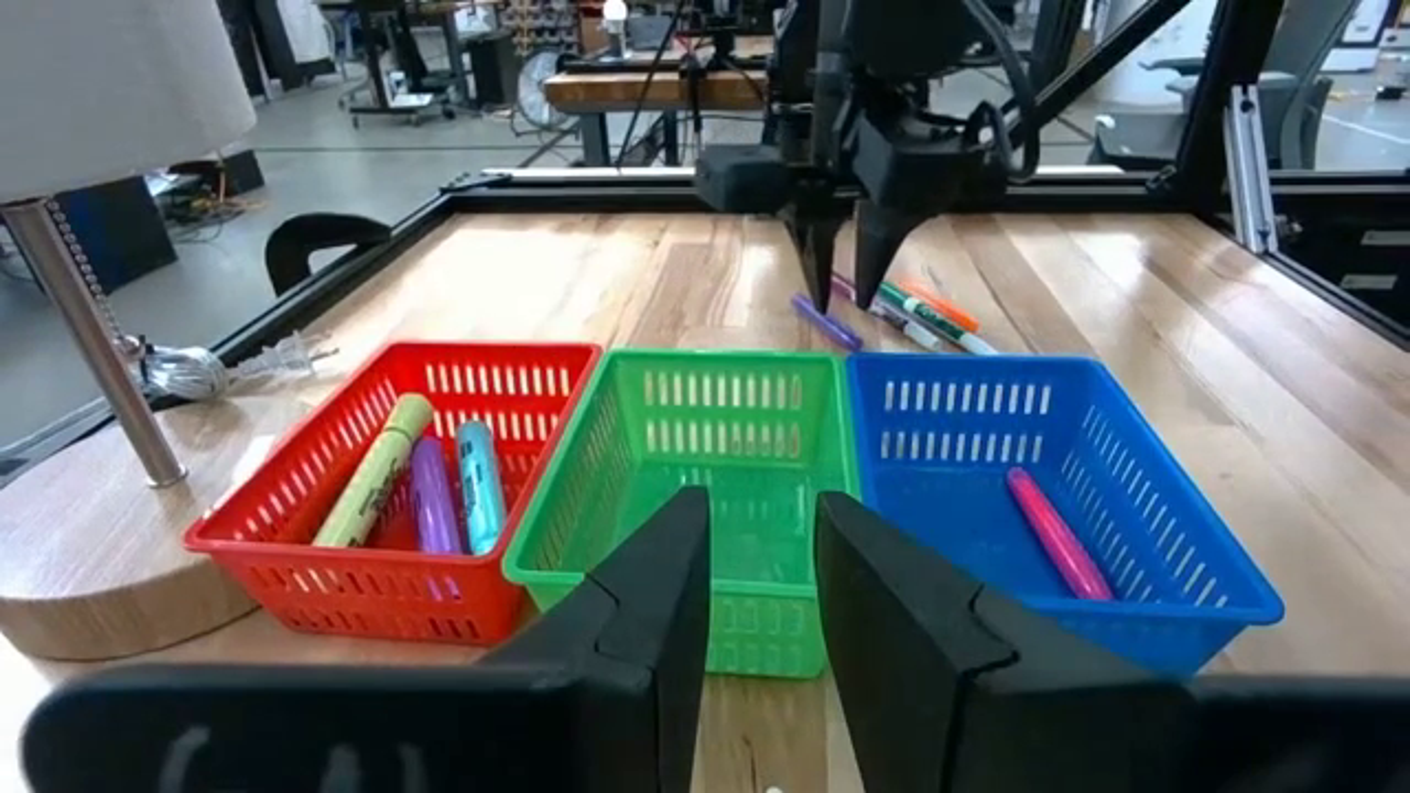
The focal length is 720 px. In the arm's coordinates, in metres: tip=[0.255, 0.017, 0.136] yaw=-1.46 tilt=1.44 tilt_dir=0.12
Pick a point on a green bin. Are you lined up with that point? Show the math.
Green bin: pixel (706, 362)
Going straight down, the gripper lands: below the image
Offset right in the image ≈ -0.016 m
Offset up in the image ≈ 0.223 m
Image right, in the arm's axes = (cos(yaw), sin(yaw)) = (cos(-1.46), sin(-1.46)) = (0.111, -0.994)
Image up, in the arm's axes = (-sin(yaw), cos(yaw)) = (0.994, 0.111)
Move = offset right × image right + offset up × image up = -0.016 × (0.111, -0.994) + 0.223 × (0.994, 0.111) = (0.220, 0.041) m
Goal = tip + move = (0.255, 0.017) + (0.220, 0.041) = (0.475, 0.058) m
Length of the move = √(0.220² + 0.041²) = 0.224 m
Lined up (within 0.02 m)? 0.224 ≥ 0.02, so no
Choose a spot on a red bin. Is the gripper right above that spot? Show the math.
Red bin: pixel (263, 518)
Going straight down, the gripper lands: below the image
Offset right in the image ≈ -0.188 m
Offset up in the image ≈ 0.134 m
Image right, in the arm's axes = (cos(yaw), sin(yaw)) = (cos(-1.46), sin(-1.46)) = (0.111, -0.994)
Image up, in the arm's axes = (-sin(yaw), cos(yaw)) = (0.994, 0.111)
Move = offset right × image right + offset up × image up = -0.188 × (0.111, -0.994) + 0.134 × (0.994, 0.111) = (0.112, 0.202) m
Goal = tip + move = (0.255, 0.017) + (0.112, 0.202) = (0.367, 0.219) m
Length of the move = √(0.112² + 0.202²) = 0.231 m
Lined up (within 0.02 m)? 0.231 ≥ 0.02, so no
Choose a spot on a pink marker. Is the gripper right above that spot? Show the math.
Pink marker: pixel (1054, 529)
Going straight down, the gripper lands: below the image
Offset right in the image ≈ 0.127 m
Offset up in the image ≈ 0.151 m
Image right, in the arm's axes = (cos(yaw), sin(yaw)) = (cos(-1.46), sin(-1.46)) = (0.111, -0.994)
Image up, in the arm's axes = (-sin(yaw), cos(yaw)) = (0.994, 0.111)
Move = offset right × image right + offset up × image up = 0.127 × (0.111, -0.994) + 0.151 × (0.994, 0.111) = (0.164, -0.109) m
Goal = tip + move = (0.255, 0.017) + (0.164, -0.109) = (0.419, -0.092) m
Length of the move = √(0.164² + (-0.109)²) = 0.197 m
Lined up (within 0.02 m)? 0.197 ≥ 0.02, so no
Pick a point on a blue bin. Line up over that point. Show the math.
Blue bin: pixel (948, 377)
Going straight down, the gripper lands: below the image
Offset right in the image ≈ 0.096 m
Offset up in the image ≈ 0.213 m
Image right, in the arm's axes = (cos(yaw), sin(yaw)) = (cos(-1.46), sin(-1.46)) = (0.111, -0.994)
Image up, in the arm's axes = (-sin(yaw), cos(yaw)) = (0.994, 0.111)
Move = offset right × image right + offset up × image up = 0.096 × (0.111, -0.994) + 0.213 × (0.994, 0.111) = (0.222, -0.072) m
Goal = tip + move = (0.255, 0.017) + (0.222, -0.072) = (0.477, -0.055) m
Length of the move = √(0.222² + (-0.072)²) = 0.233 m
Lined up before moving (within 0.02 m)? 0.233 ≥ 0.02, so no
